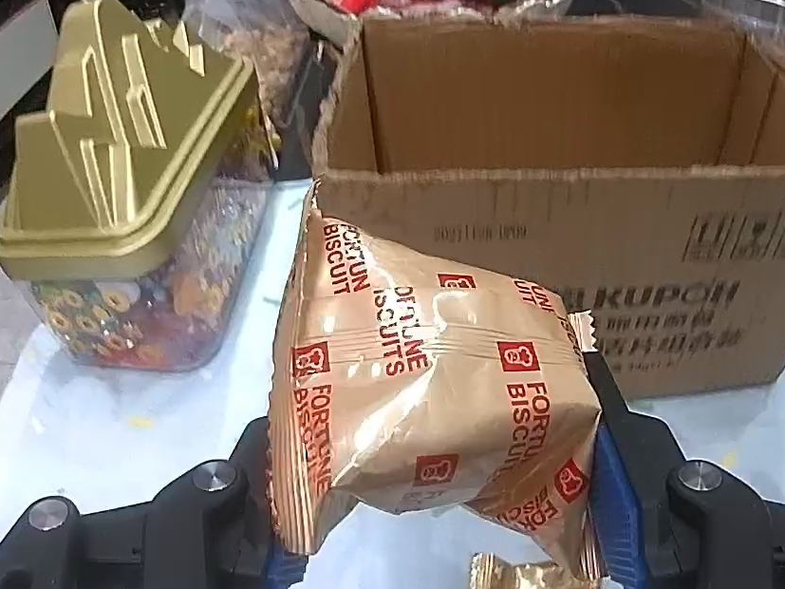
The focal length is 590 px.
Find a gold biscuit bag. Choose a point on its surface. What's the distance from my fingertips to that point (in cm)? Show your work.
Where the fingertips would meet: pixel (454, 369), depth ≈ 13.1 cm
Gold biscuit bag: pixel (425, 389), depth ≈ 8.6 cm
Forward = object depth − fingertip depth = 8.6 − 13.1 = -4.5 cm
Right of the fingertips ≈ -0.4 cm
Down from the fingertips ≈ -0.9 cm
Distance = √(forward² + right² + down²) = √((-4.5)² + (-0.4)² + (-0.9)²) = 4.6 cm
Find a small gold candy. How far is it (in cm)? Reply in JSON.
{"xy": [534, 586], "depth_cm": 21.4}
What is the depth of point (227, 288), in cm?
34.0
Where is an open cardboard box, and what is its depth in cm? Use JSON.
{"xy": [596, 227], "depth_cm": 20.7}
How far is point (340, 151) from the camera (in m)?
0.241
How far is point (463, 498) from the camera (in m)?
0.090
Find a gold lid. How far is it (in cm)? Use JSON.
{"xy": [131, 180], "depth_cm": 25.9}
